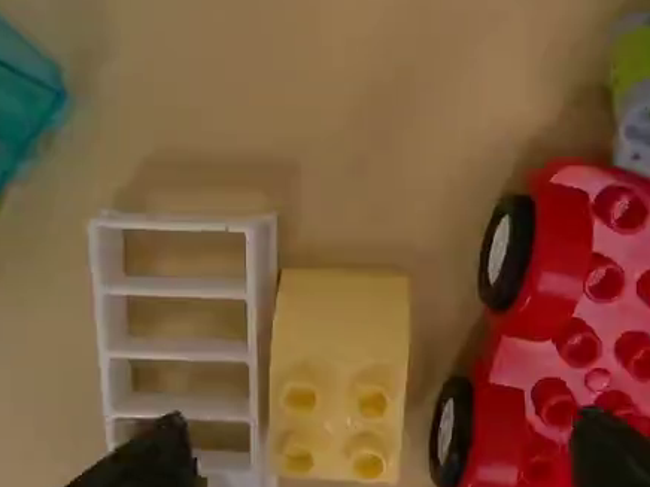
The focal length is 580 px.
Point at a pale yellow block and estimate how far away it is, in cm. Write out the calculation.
Position in the image: (340, 373)
Opposite edges: (330, 480), (346, 269)
Size in the image = √((346 − 330)² + (480 − 269)²) = 212 px
Physical size ≈ 5.1 cm
Distance from the camera = focal length × physical size / size in the image = 580 × 5.1 / 212 = 14.0 cm
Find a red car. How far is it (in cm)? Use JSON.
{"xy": [585, 344], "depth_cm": 13.3}
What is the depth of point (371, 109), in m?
0.14
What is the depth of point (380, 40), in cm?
13.8
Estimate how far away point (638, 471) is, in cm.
7.1
